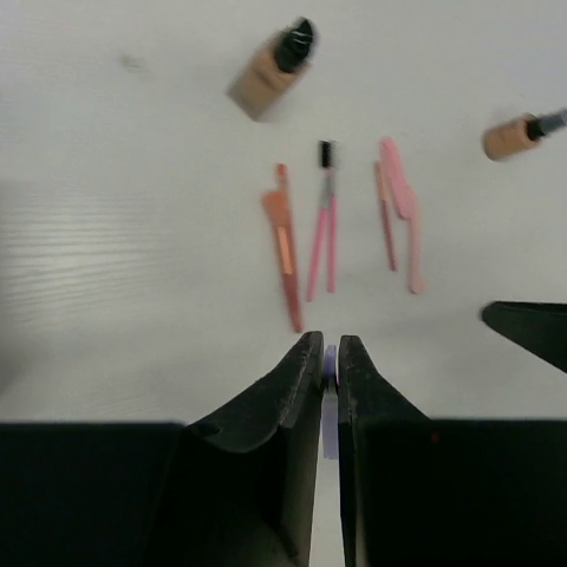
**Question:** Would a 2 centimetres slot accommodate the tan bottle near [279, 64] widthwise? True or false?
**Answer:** False

